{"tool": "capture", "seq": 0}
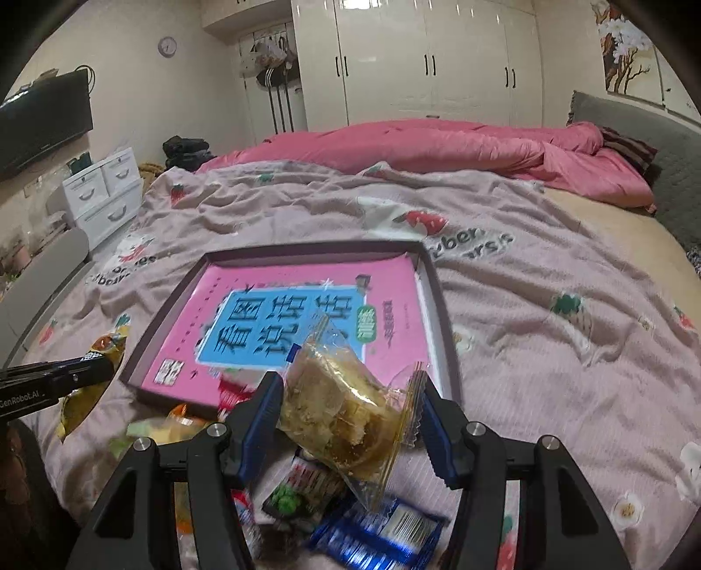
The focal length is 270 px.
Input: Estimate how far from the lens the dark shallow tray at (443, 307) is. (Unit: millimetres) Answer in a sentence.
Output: From where the picture was taken, the dark shallow tray at (443, 307) is about 231 mm away.
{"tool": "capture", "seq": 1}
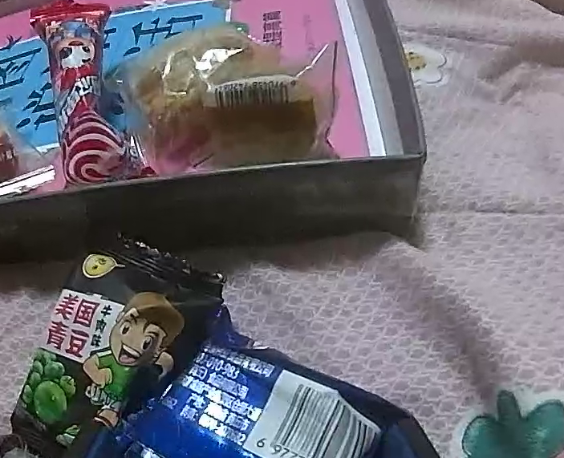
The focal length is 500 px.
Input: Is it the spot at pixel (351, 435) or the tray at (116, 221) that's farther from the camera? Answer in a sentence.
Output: Of the spot at pixel (351, 435) and the tray at (116, 221), the camera is farther from the tray at (116, 221).
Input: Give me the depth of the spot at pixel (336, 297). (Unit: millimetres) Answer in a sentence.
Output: The spot at pixel (336, 297) appears at a camera distance of 146 mm.
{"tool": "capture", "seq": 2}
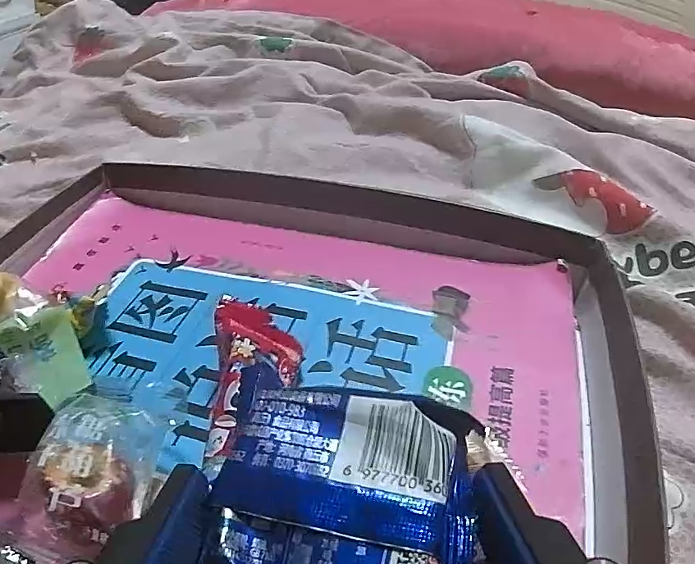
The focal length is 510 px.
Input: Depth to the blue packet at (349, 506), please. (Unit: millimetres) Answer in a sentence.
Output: The blue packet at (349, 506) sits 96 mm from the camera.
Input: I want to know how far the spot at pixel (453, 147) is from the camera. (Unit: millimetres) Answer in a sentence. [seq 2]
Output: The spot at pixel (453, 147) sits 353 mm from the camera.
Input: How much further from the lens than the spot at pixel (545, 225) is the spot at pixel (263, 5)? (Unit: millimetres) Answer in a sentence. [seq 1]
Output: The extra depth of the spot at pixel (263, 5) over the spot at pixel (545, 225) is 114 mm.
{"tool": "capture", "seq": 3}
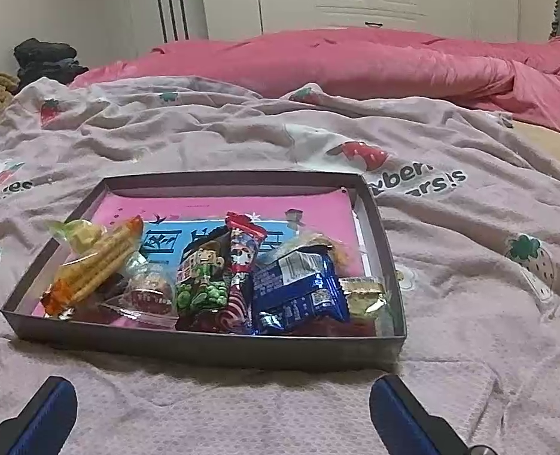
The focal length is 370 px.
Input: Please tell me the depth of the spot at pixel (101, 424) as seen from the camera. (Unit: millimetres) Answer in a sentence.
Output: The depth at the spot at pixel (101, 424) is 186 mm.
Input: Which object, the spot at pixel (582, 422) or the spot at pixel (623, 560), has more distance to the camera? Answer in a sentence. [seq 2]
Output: Of the spot at pixel (582, 422) and the spot at pixel (623, 560), the one farther from the camera is the spot at pixel (582, 422).
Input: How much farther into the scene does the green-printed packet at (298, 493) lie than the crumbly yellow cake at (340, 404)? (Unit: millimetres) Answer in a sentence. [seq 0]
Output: The depth offset of the green-printed packet at (298, 493) relative to the crumbly yellow cake at (340, 404) is 41 mm.
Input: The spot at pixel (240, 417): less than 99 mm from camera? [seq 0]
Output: yes
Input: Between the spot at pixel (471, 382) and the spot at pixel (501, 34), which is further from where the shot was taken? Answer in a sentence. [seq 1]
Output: Of the spot at pixel (501, 34) and the spot at pixel (471, 382), the more distant from the viewpoint is the spot at pixel (501, 34).
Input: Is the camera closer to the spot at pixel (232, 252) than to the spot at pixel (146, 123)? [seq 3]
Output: yes
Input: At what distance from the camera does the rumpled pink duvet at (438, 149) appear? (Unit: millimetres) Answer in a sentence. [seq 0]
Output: The camera is separated from the rumpled pink duvet at (438, 149) by 613 mm.
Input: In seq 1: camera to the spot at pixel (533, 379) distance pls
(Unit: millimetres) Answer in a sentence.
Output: The spot at pixel (533, 379) appears at a camera distance of 97 mm.
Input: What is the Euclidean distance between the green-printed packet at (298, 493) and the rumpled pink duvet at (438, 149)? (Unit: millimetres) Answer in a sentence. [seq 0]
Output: Measured point to point, the green-printed packet at (298, 493) and the rumpled pink duvet at (438, 149) are 776 mm apart.
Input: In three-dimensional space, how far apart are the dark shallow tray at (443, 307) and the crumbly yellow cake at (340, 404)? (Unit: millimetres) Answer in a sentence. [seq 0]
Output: The distance separating the dark shallow tray at (443, 307) and the crumbly yellow cake at (340, 404) is roughly 165 mm.
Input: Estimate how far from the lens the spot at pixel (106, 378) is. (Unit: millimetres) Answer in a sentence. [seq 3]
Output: Relative to the camera, the spot at pixel (106, 378) sits at a depth of 216 mm.
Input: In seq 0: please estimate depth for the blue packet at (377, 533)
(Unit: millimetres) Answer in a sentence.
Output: The blue packet at (377, 533) has a depth from the camera of 111 mm.
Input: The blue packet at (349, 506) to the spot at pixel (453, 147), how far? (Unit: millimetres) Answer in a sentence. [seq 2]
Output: From the blue packet at (349, 506) to the spot at pixel (453, 147) it is 304 mm.
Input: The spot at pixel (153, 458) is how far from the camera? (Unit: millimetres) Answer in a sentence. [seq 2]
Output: The spot at pixel (153, 458) appears at a camera distance of 139 mm.
